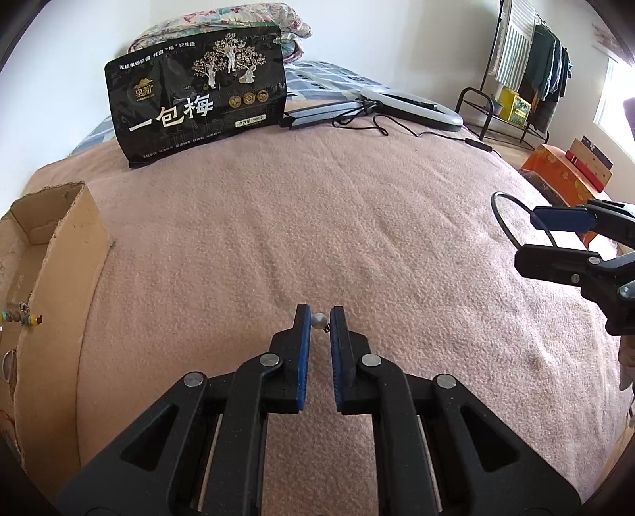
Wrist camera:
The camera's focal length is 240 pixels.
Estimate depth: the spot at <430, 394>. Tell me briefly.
About 63 millimeters from the camera.
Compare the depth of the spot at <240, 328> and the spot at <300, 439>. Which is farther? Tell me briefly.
The spot at <240, 328> is the more distant one.
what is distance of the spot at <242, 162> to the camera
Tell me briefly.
Close to 244 millimeters.
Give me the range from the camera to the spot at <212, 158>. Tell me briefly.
Estimated at 246 millimeters.
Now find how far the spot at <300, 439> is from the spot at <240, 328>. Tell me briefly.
About 69 millimeters, straight-line.
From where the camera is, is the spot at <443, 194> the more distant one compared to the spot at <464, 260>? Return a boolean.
True
